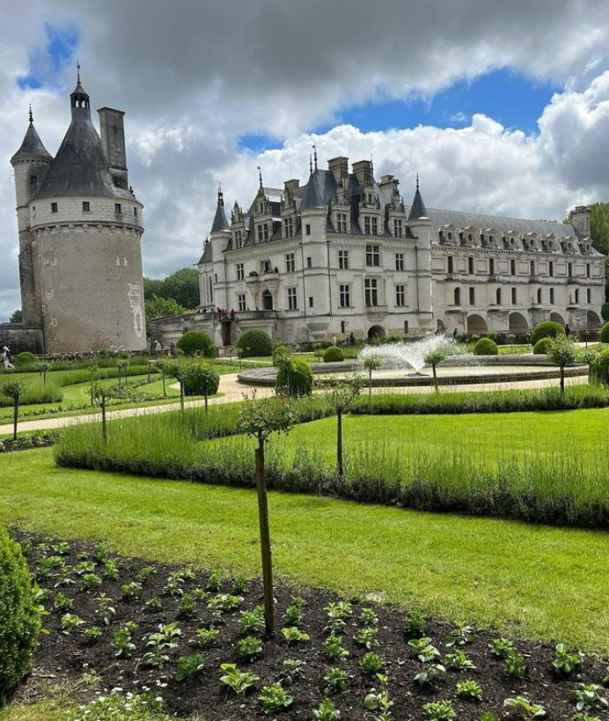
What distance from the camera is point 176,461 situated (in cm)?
1048

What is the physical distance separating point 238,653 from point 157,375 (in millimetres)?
28724

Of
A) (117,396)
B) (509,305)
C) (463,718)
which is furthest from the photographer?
(509,305)

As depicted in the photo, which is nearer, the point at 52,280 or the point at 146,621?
the point at 146,621

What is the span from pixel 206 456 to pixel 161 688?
20.0ft

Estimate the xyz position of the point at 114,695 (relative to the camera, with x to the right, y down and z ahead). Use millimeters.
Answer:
(-1206, 2133, 4188)

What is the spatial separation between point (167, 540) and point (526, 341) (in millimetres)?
47437

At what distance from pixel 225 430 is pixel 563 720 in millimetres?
10268

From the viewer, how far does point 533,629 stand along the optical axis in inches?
187

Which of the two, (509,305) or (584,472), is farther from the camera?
(509,305)

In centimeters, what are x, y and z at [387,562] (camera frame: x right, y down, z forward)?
(77, 188, 613)

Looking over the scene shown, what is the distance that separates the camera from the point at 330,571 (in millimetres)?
5969

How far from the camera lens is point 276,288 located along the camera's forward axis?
5188 cm

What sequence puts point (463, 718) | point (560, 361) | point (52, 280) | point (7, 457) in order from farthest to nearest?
point (52, 280)
point (560, 361)
point (7, 457)
point (463, 718)

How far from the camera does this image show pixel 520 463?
371 inches

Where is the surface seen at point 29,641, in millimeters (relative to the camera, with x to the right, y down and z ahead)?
(-1788, 1826, 4281)

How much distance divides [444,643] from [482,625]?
16.9 inches

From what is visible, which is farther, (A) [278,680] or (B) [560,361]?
(B) [560,361]

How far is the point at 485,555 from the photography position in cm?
627

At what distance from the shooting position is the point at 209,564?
20.8 feet

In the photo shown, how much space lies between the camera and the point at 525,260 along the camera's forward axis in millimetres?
67188

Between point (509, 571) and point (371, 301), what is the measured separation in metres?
47.3

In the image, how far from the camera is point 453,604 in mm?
5184
